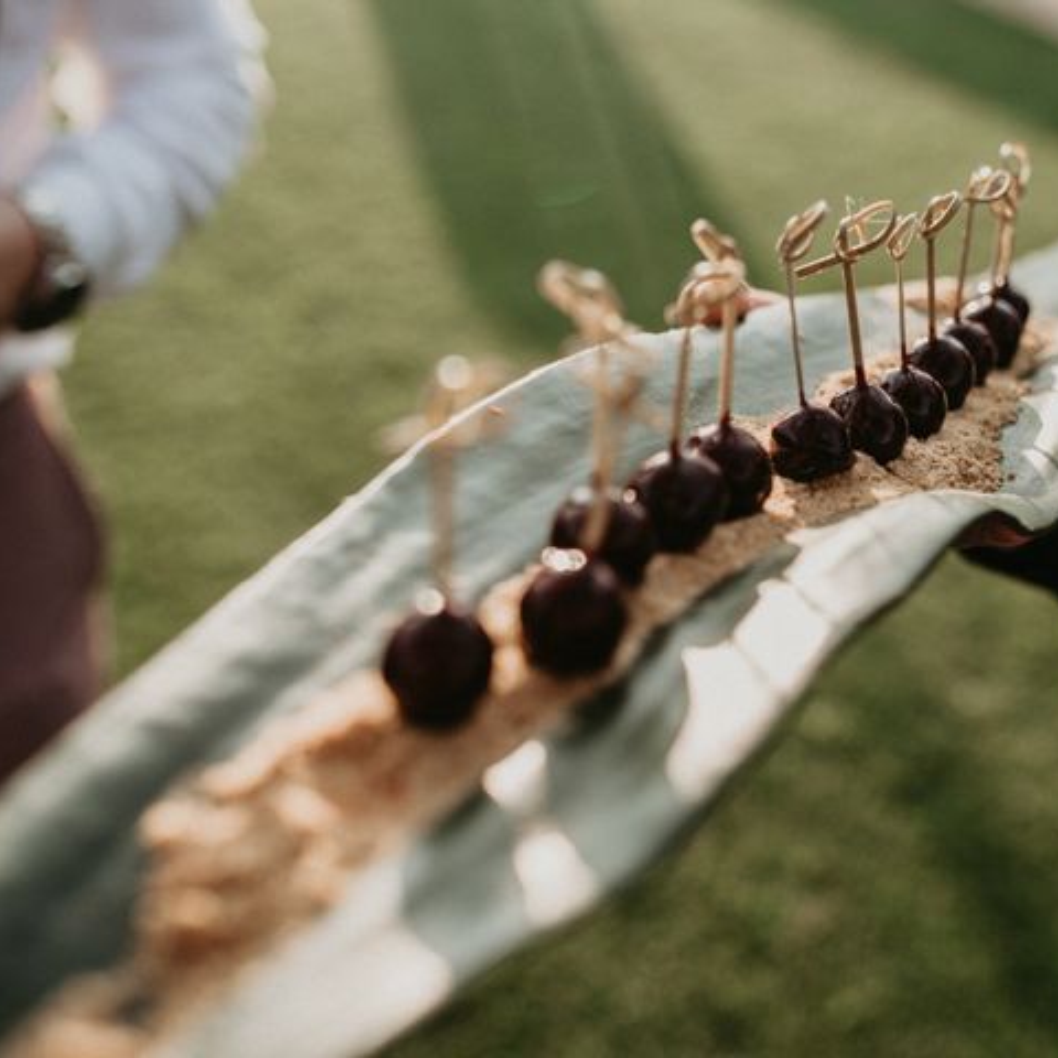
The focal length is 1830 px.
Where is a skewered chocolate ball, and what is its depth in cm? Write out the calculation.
Location: (724, 435)
Edges: (704, 221), (743, 516)
Size in pixels = √((743 − 704)² + (516 − 221)²) = 298 px
True size ≈ 9.0 cm
Distance = focal length × true size ÷ size in pixels = 1830 × 9.0 ÷ 298 = 55.3 cm
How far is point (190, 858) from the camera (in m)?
0.445
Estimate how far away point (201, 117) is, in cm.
75.2
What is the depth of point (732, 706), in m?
0.478
